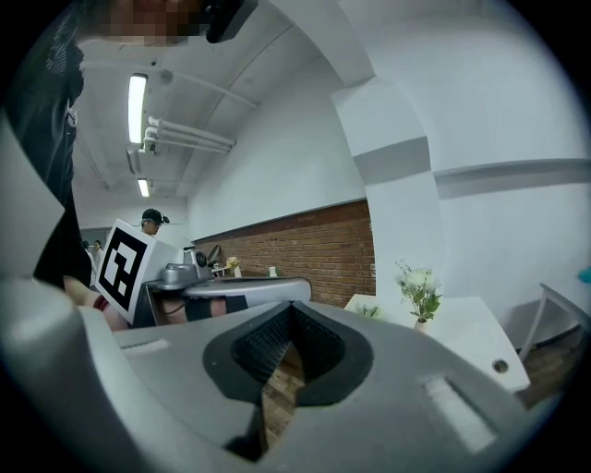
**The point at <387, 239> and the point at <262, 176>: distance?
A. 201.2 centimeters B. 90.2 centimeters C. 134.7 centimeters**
C.

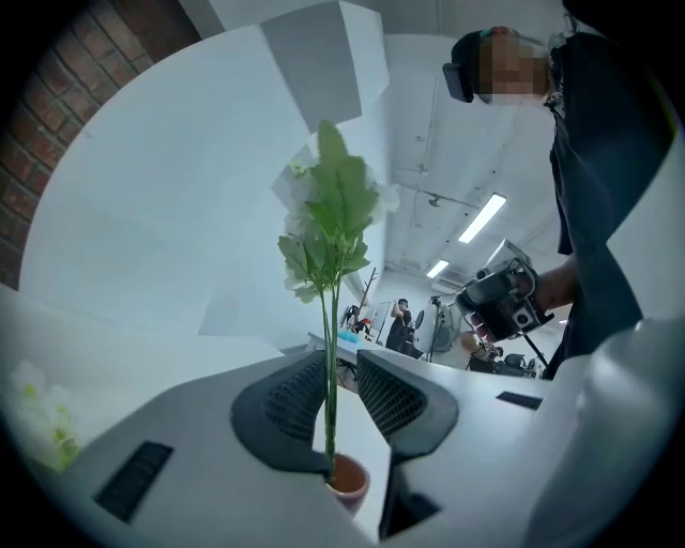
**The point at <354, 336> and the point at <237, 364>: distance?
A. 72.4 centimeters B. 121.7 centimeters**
B.

